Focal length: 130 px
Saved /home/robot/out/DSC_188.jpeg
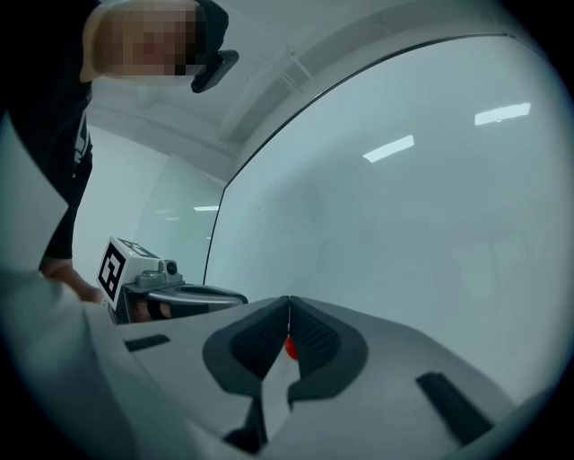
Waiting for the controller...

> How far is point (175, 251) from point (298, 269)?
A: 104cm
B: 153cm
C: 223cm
B
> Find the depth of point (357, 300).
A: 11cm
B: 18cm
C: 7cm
A
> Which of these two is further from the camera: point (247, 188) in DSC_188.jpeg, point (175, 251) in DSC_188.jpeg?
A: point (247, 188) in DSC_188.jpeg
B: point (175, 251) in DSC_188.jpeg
B
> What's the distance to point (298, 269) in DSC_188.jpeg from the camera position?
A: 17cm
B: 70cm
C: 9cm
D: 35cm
A
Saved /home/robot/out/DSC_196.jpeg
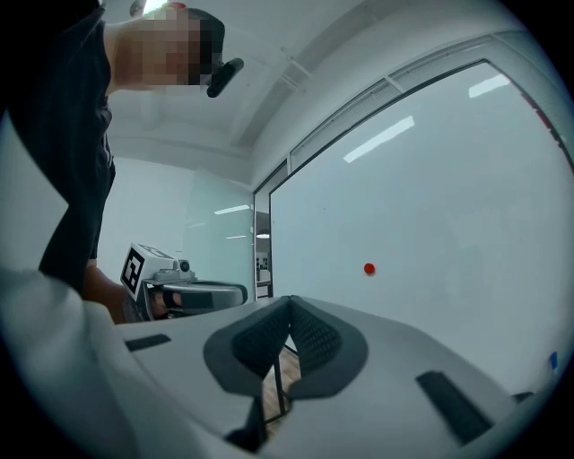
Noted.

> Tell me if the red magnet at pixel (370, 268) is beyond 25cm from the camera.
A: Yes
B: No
A
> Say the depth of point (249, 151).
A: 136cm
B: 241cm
B
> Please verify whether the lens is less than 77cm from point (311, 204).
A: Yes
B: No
A
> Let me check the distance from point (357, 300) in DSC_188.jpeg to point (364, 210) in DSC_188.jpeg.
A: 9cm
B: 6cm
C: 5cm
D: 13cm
A
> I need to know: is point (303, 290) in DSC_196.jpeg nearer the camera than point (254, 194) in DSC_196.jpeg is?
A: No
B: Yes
B
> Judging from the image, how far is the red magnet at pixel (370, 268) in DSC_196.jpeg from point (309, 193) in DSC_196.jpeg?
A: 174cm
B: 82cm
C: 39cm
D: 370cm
C
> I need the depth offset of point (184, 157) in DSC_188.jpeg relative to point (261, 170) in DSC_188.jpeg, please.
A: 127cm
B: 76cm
A
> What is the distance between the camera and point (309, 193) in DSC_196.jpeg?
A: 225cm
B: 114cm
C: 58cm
C
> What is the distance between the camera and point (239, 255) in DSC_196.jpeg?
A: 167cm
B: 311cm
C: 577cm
A
